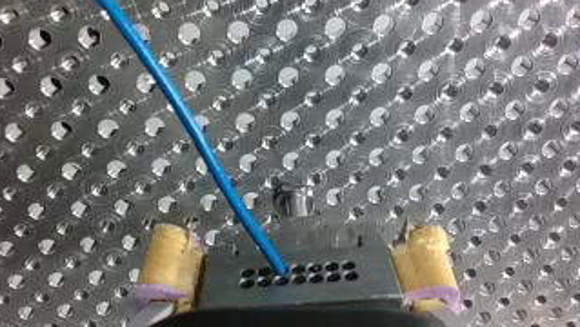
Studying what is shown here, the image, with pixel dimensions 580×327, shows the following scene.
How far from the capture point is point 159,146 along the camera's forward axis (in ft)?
0.804

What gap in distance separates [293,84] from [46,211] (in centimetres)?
13.1

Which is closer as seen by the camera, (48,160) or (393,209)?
(48,160)

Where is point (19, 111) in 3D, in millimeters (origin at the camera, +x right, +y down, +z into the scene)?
(-116, -22, 235)

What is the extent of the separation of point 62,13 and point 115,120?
0.156 ft

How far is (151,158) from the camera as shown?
9.75 inches

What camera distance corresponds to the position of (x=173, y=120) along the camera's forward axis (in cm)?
24.0

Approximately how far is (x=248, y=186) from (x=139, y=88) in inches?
2.59

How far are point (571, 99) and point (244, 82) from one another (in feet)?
0.475

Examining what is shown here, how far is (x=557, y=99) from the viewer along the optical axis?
243 mm

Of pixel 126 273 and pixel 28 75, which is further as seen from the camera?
pixel 126 273

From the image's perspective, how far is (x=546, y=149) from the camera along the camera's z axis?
0.834ft

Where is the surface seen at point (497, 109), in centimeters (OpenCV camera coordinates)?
(9.2, -2.4, 24.4)

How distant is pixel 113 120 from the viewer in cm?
23.9

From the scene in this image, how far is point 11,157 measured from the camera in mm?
245

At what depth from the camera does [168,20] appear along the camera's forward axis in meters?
0.221

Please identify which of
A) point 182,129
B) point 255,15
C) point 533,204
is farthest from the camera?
point 533,204
